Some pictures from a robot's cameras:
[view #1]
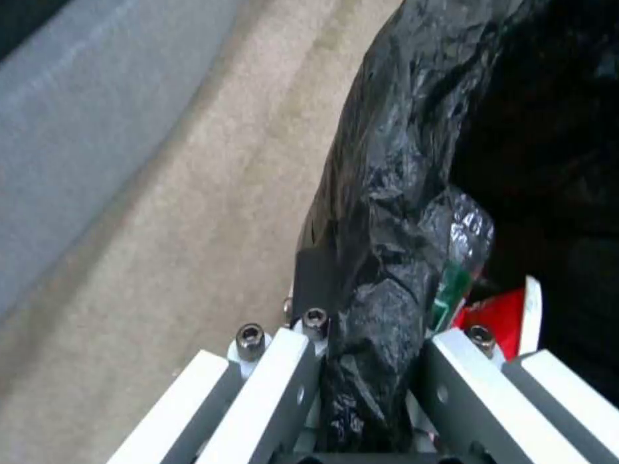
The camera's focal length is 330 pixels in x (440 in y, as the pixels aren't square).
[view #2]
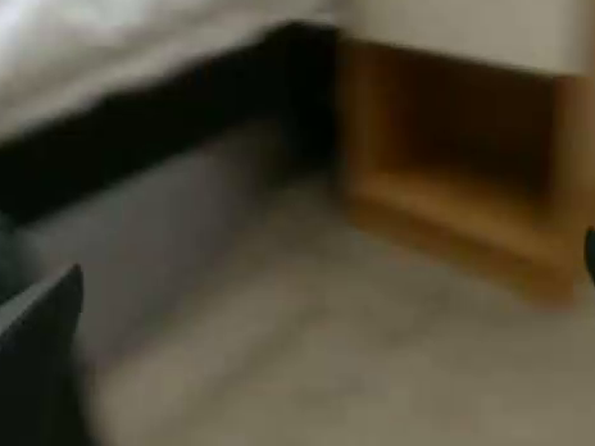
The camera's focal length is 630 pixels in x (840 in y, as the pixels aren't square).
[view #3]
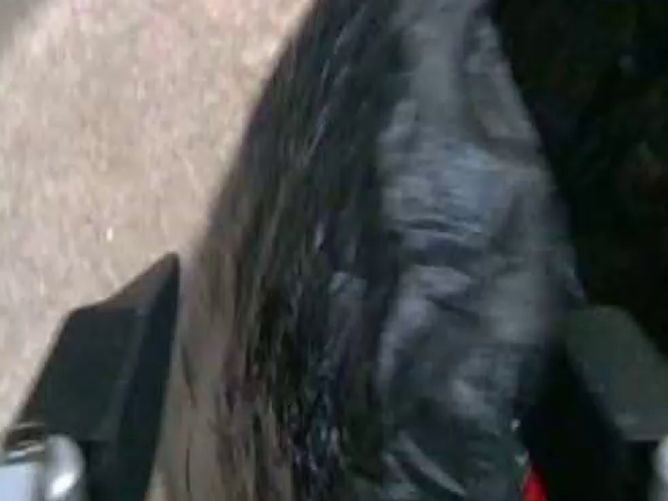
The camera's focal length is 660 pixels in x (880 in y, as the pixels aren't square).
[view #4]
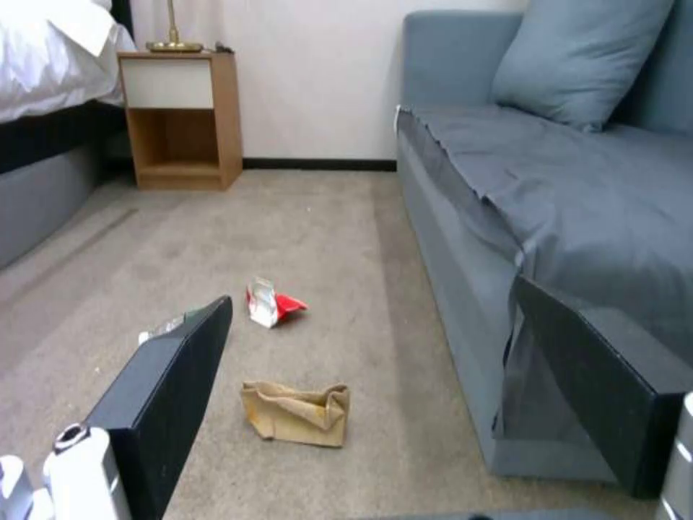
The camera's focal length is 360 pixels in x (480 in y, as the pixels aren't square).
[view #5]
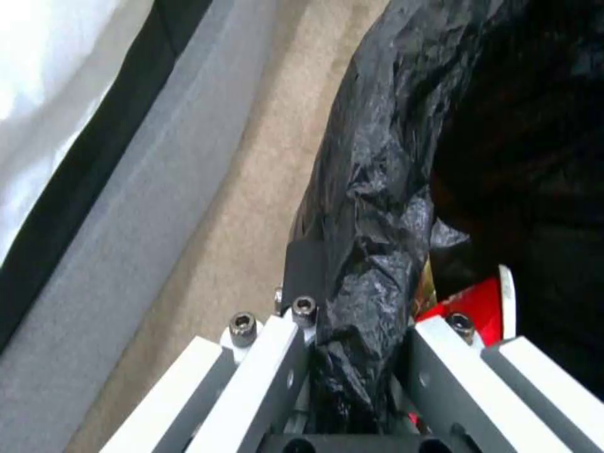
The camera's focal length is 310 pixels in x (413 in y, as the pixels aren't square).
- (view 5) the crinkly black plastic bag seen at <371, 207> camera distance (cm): 9
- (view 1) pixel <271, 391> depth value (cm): 7
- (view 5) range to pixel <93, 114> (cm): 28
